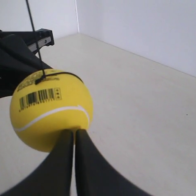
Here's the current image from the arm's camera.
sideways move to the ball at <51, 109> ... 0.013 m left
